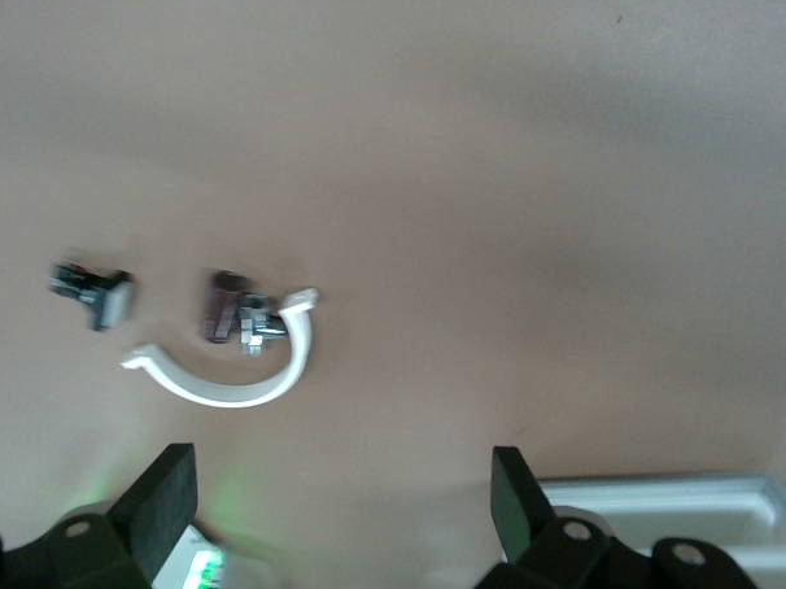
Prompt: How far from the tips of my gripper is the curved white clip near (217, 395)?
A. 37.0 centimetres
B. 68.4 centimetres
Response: A

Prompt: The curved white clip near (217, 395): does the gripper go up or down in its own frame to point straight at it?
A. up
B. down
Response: B

